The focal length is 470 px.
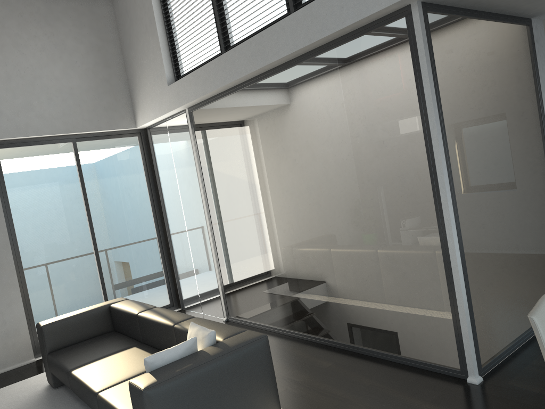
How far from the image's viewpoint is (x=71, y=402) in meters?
4.27

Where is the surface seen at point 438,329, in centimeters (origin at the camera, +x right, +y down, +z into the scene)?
(125, 94, 355)

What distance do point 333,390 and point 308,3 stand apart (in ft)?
10.3

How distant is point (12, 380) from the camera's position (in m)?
5.16

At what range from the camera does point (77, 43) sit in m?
6.26

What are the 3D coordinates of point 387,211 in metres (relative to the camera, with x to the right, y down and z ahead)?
(0.91, 0.05, 3.72)

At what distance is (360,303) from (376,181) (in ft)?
3.65

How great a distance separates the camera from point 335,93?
393cm

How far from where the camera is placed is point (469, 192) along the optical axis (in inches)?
137

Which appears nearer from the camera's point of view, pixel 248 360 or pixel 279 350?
pixel 248 360

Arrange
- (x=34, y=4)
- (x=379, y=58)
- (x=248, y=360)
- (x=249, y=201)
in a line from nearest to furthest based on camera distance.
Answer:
1. (x=248, y=360)
2. (x=379, y=58)
3. (x=249, y=201)
4. (x=34, y=4)

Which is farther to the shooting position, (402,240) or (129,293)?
(129,293)

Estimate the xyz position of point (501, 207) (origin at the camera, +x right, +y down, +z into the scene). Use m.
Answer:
(1.82, 0.02, 3.77)

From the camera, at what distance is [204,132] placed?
5.60 metres

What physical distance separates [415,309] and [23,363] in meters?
4.65

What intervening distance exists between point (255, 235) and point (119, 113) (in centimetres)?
287

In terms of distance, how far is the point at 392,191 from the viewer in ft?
12.0

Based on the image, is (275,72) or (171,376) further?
(275,72)

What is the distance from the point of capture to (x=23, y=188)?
19.2 ft

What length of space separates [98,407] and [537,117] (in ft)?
14.4

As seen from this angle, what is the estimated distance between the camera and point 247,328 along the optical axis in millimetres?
5521

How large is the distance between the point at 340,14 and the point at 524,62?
184cm

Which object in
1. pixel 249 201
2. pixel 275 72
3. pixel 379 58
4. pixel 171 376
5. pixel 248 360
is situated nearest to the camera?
pixel 171 376
